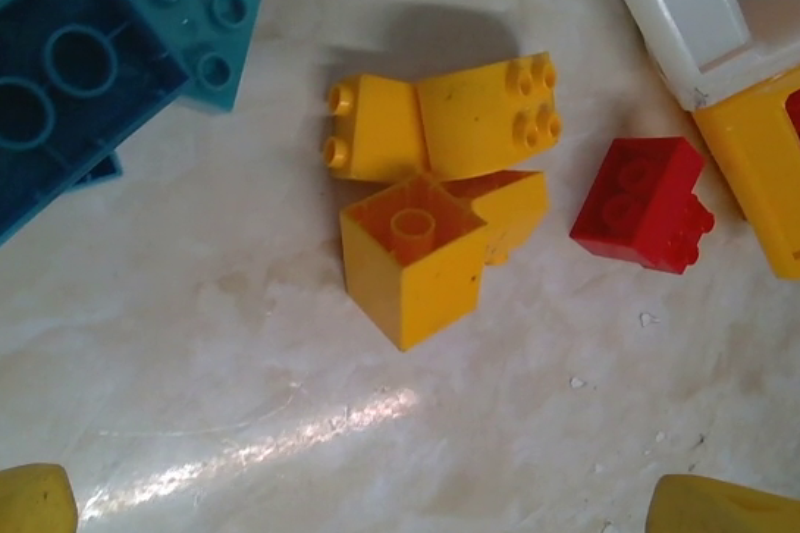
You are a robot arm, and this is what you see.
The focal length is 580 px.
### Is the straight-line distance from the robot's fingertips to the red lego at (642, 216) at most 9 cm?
No

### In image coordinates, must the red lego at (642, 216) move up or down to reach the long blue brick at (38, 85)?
up

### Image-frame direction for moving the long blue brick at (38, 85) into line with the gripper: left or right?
right

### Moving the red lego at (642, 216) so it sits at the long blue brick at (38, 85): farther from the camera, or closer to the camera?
closer

